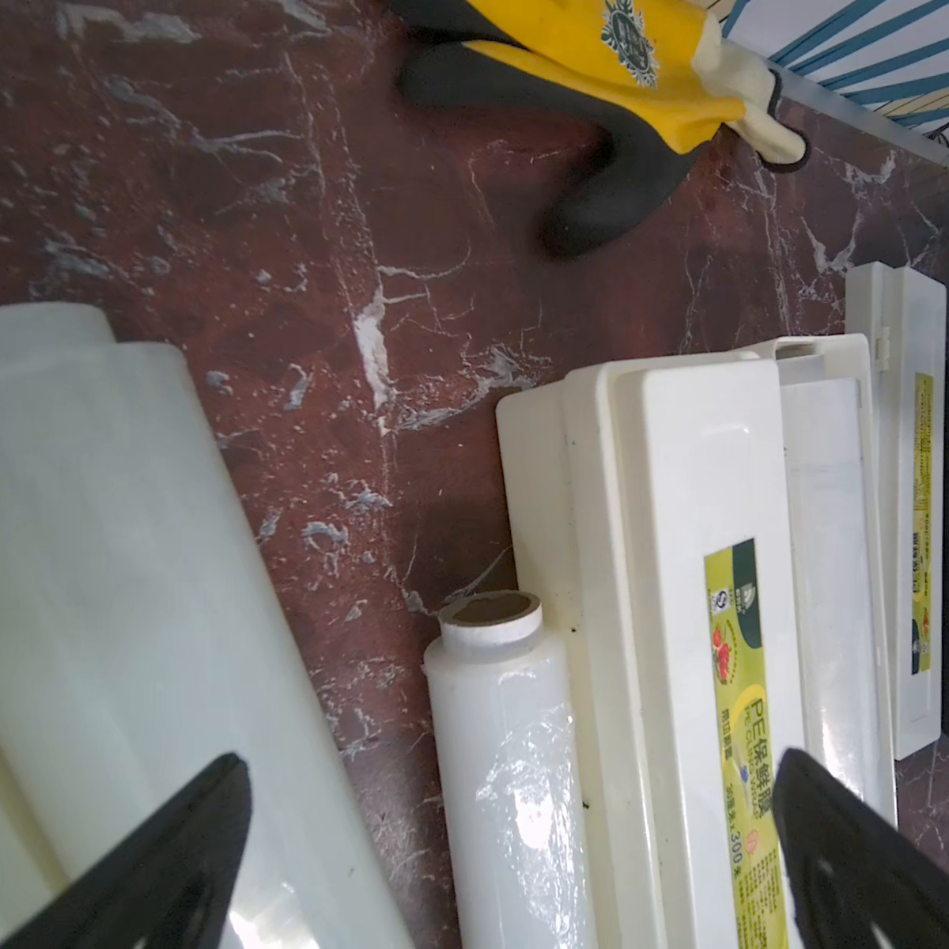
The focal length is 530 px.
Please tell me if, in the camera image, the end effector must shift up or down to be aimed at the yellow-black glove. Answer: up
After going 600 millimeters forward, am I still short of the yellow-black glove? Reply YES or NO. Answer: NO
Does the yellow-black glove appear on the left or right relative to the tool tip? Answer: right
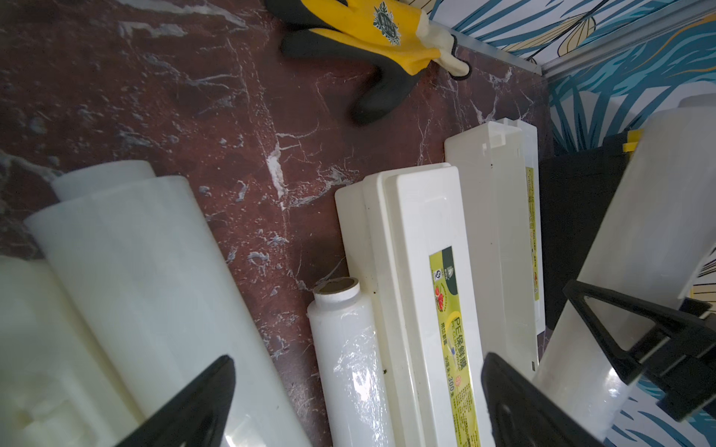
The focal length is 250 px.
Please tell me if, in the camera image, the end effector must shift up or down to be aimed at the yellow-black glove. Answer: up
After going 400 millimeters forward, am I still short of the yellow-black glove? Reply YES or NO. Answer: NO
Does the yellow-black glove appear on the left or right relative to the tool tip? Answer: right
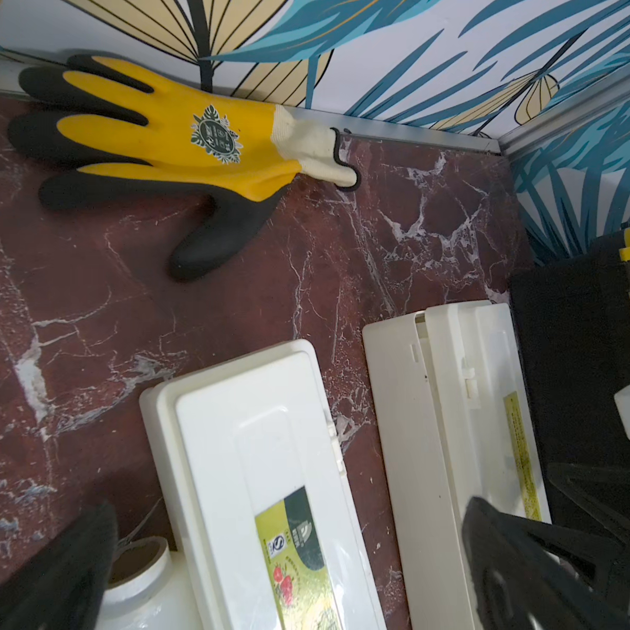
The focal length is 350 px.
Please tell me if, in the camera image, the end effector must shift up or down to be aimed at the yellow-black glove. Answer: up
After going 500 millimeters forward, am I still short of the yellow-black glove? Reply YES or NO. Answer: NO
Does the yellow-black glove appear on the left or right relative to the tool tip? Answer: left
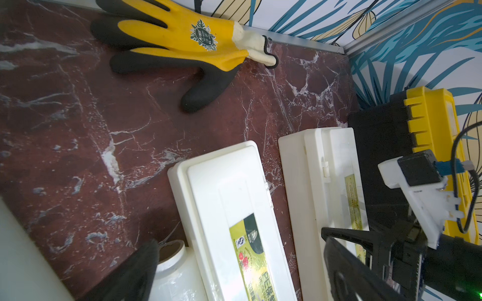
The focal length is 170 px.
Please tell me if, in the camera image, the end effector must shift up or down to be aimed at the glove. Answer: up
After going 60 millimeters forward, am I still short of the label seen at [245, 235]? Reply YES or NO. Answer: NO
Does the glove appear on the left or right relative to the tool tip? Answer: left
